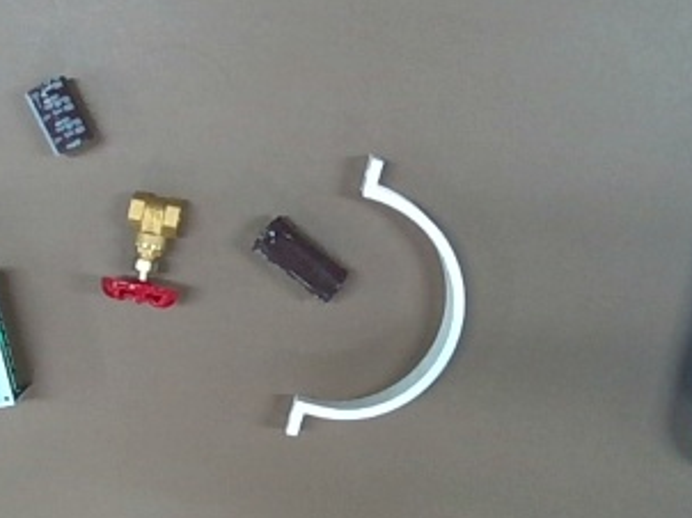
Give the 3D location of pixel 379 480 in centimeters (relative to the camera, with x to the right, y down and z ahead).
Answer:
(2.1, 15.9, 65.2)

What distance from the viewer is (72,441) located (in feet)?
2.059

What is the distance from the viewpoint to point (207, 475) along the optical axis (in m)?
0.641

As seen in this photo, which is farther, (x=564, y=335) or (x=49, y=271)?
(x=564, y=335)

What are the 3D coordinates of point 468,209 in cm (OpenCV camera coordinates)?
(8.0, -3.4, 62.1)

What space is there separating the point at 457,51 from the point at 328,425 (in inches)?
10.71

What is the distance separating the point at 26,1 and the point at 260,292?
254 mm

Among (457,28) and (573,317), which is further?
(573,317)

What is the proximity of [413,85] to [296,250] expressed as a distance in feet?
0.440

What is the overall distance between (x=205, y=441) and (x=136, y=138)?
0.222 meters

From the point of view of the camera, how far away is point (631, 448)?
2.174 ft

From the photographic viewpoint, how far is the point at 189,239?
23.95 inches

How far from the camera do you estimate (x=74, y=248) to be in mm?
602

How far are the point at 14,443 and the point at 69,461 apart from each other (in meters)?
0.043

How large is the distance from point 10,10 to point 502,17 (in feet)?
1.073

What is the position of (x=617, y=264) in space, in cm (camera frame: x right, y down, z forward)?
(18.0, 0.4, 63.7)

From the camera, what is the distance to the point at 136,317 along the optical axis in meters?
0.615

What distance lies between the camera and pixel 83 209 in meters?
0.598

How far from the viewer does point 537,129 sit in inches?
24.21

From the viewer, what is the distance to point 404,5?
1.943ft
